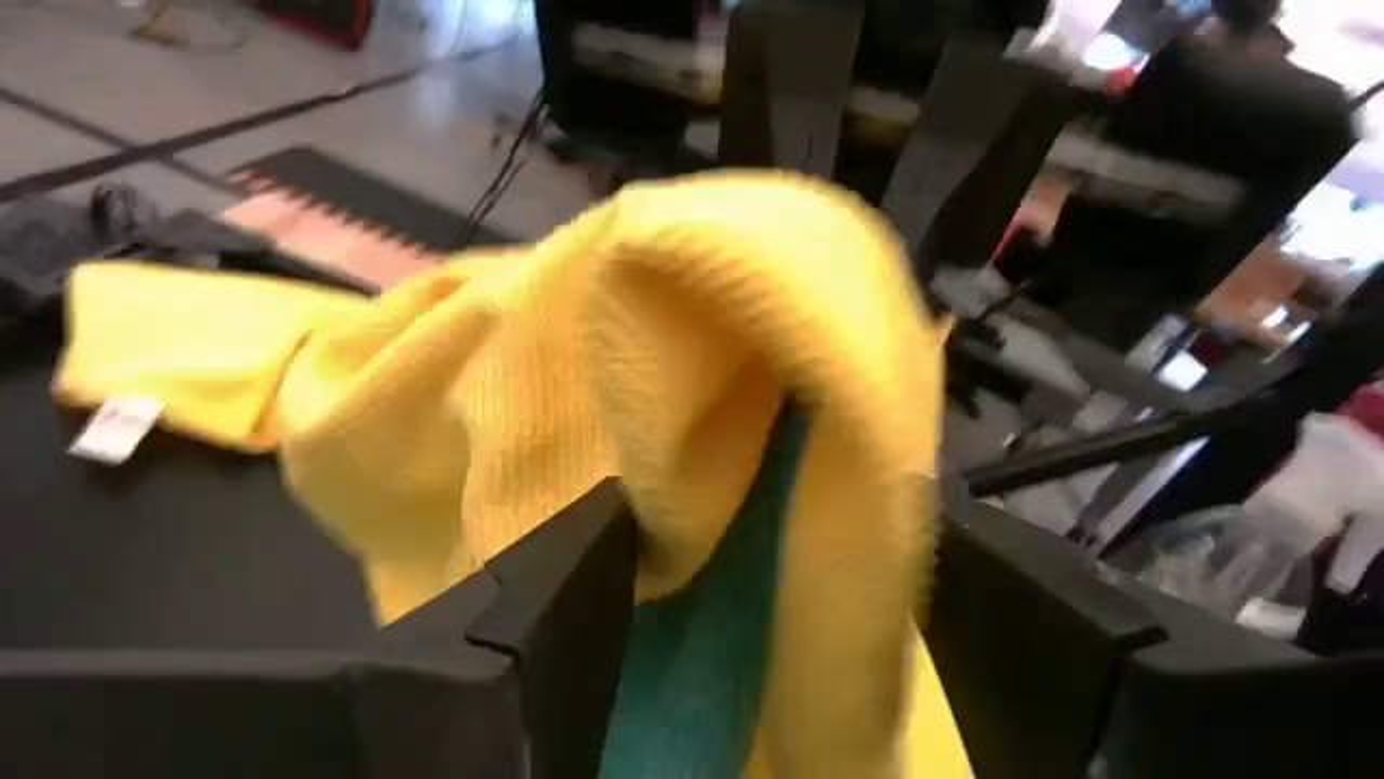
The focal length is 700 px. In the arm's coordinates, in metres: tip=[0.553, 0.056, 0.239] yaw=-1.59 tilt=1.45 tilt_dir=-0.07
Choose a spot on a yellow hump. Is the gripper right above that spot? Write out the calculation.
Yellow hump: pixel (714, 325)
Spot straight below the gripper: (762, 519)
Gap right in the picture ≈ -0.021 m
Gap up in the picture ≈ -0.004 m
Picture right, in the arm's axes = (cos(yaw), sin(yaw)) = (cos(-1.59), sin(-1.59)) = (-0.019, -1.000)
Picture up, in the arm's axes = (-sin(yaw), cos(yaw)) = (1.000, -0.019)
Move = gap right × picture right + gap up × picture up = -0.021 × (-0.019, -1.000) + (-0.004) × (1.000, -0.019) = (-0.004, 0.021) m
New position = tip + move = (0.553, 0.056) + (-0.004, 0.021) = (0.549, 0.077) m
Distance to move = √((-0.004)² + 0.021²) = 0.021 m
Lined up (within 0.02 m)? 0.021 ≥ 0.02, so no
